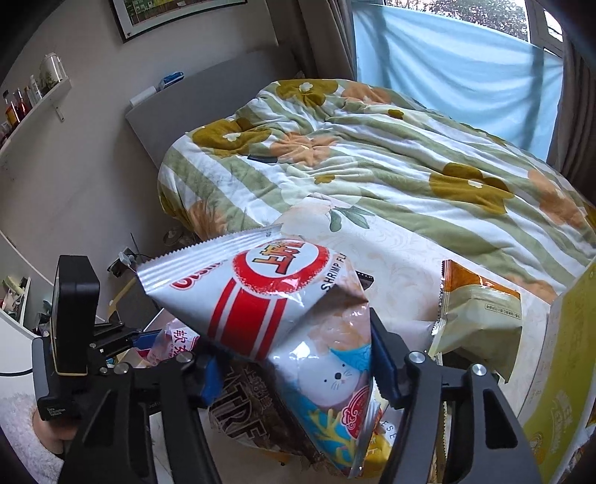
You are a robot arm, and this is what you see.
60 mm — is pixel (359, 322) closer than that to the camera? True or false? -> False.
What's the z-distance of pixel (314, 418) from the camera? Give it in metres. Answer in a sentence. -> From where the picture was taken, pixel (314, 418) is about 0.073 m away.
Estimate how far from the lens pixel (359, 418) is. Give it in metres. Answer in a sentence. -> Pixel (359, 418) sits 0.079 m from the camera.
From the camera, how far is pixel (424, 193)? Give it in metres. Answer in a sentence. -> The estimated depth of pixel (424, 193) from the camera is 0.530 m.
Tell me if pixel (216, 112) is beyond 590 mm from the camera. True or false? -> True.
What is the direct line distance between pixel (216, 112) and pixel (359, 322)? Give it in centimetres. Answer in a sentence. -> The straight-line distance between pixel (216, 112) and pixel (359, 322) is 112.8 cm.
